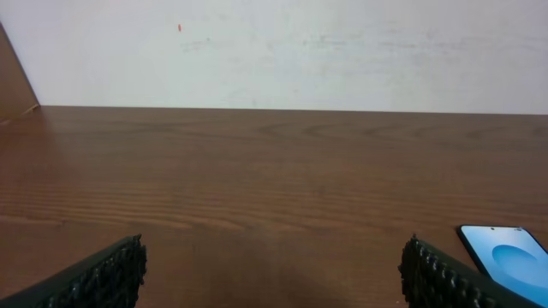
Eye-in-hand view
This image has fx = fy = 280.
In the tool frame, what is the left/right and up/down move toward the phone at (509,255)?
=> 24 cm to the right and 15 cm down.
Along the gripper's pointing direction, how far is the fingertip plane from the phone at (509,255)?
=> Approx. 14 cm.
